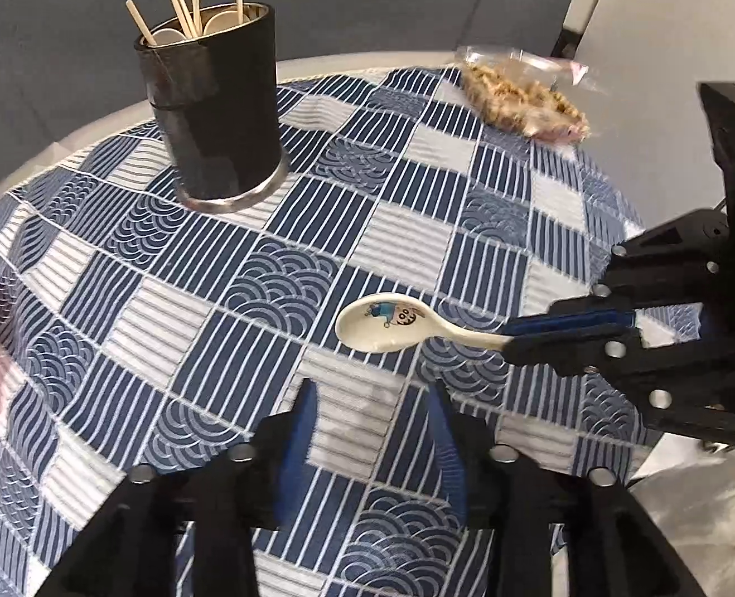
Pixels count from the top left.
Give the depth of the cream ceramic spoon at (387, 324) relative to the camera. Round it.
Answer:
16 cm
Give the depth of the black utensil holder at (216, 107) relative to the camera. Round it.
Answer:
19 cm
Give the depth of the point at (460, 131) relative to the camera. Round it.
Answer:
37 cm
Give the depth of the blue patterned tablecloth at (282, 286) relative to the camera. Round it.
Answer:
25 cm
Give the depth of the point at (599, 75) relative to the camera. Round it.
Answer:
50 cm
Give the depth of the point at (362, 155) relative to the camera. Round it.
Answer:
33 cm
